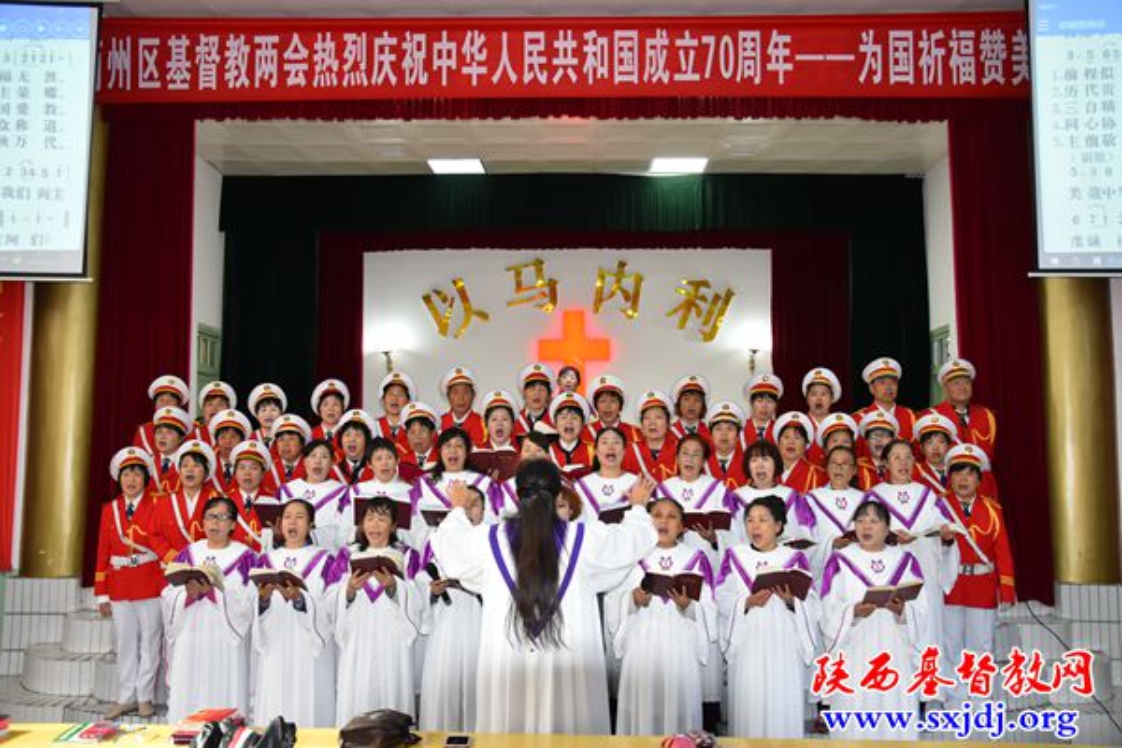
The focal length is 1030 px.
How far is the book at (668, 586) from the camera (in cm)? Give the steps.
Opposite edges: (640, 582), (702, 587)
Real size ≈ 28.0 cm
Apparent size = √((702 - 640)² + (587 - 582)²) = 62 px
Depth = focal length × real size / apparent size = 1030 × 28.0 / 62 = 465.2 cm
